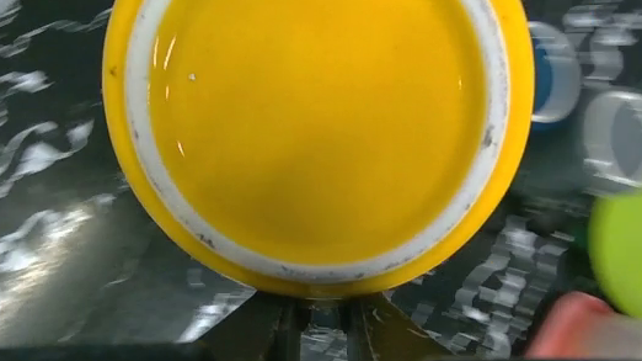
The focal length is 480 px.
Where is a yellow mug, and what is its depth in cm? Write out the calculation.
Pixel: (317, 67)
Opposite edges: (105, 102), (531, 102)
Size in the image = 531 - 105 = 426 px
True size ≈ 8.1 cm
Depth = focal length * true size / size in the image = 480 * 8.1 / 426 = 9.1 cm
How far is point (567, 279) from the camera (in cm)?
43.8
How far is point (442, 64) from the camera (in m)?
0.088
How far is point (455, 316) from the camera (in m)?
0.393
